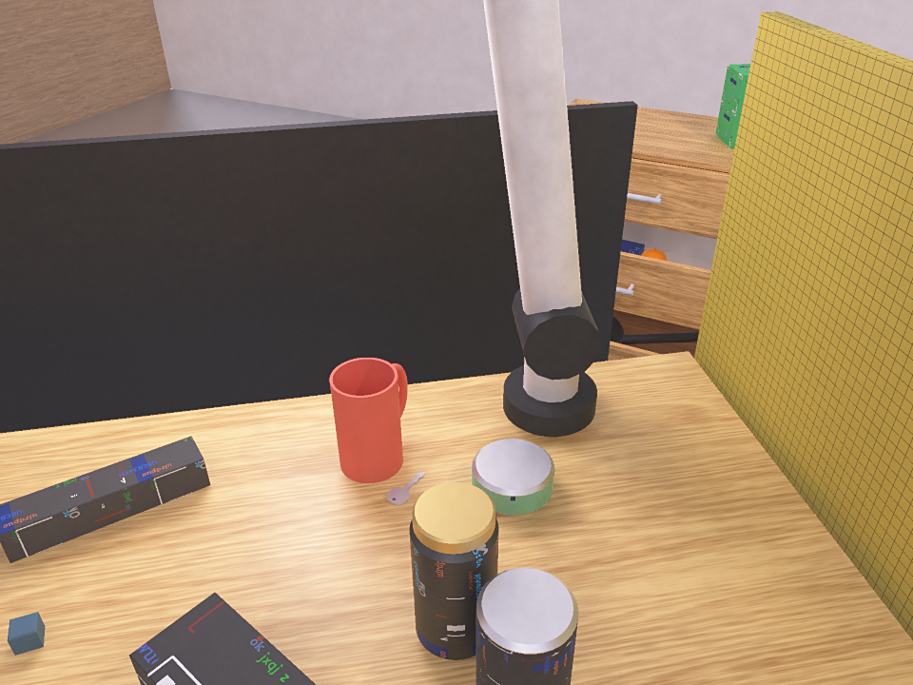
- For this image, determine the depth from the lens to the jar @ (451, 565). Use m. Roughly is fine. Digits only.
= 0.58
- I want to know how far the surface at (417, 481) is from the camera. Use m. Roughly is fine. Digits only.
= 0.82
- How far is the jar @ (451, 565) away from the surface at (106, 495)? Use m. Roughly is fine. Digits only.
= 0.39
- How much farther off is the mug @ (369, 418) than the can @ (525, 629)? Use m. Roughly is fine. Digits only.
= 0.23
